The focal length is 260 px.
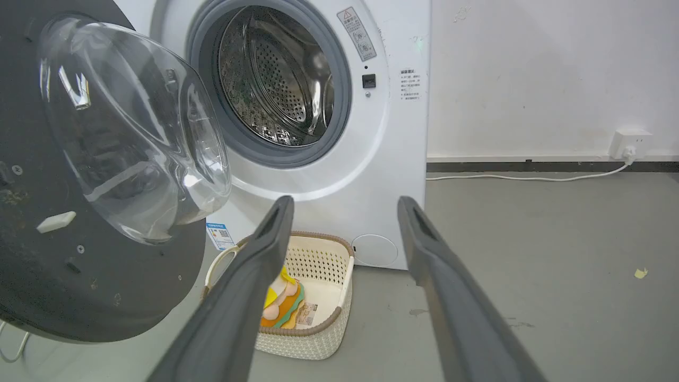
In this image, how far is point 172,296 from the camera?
30.8 centimetres

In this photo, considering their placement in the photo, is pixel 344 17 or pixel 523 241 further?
pixel 523 241

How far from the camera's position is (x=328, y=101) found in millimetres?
845

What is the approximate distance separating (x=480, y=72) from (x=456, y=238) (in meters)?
0.545

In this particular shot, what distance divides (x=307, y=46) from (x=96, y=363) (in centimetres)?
99.9

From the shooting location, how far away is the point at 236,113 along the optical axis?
0.632 metres

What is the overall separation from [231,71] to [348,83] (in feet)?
1.050

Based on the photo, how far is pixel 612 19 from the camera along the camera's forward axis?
68.0 centimetres

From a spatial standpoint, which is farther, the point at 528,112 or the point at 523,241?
the point at 528,112

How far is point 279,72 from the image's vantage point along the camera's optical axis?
792 mm

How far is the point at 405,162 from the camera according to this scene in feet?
1.594

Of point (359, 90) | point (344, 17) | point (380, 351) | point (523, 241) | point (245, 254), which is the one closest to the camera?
point (245, 254)

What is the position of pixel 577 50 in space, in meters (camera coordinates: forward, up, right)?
(0.742, 0.410, 0.723)

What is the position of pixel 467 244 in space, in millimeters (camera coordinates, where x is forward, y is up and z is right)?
(730, -162, 369)

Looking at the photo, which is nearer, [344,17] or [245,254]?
[245,254]

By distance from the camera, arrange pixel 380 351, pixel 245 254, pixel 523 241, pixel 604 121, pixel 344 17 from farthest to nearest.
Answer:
1. pixel 604 121
2. pixel 523 241
3. pixel 380 351
4. pixel 344 17
5. pixel 245 254

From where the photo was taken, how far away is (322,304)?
63.2 centimetres

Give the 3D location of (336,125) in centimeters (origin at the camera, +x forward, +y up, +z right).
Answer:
(50.1, 11.9, -0.1)

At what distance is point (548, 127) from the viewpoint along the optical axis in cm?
87.3

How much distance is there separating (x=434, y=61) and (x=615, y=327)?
82.7 centimetres

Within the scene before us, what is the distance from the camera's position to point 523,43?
76.9 centimetres

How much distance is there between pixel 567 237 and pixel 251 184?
85.7cm

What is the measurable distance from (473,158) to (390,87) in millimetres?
712
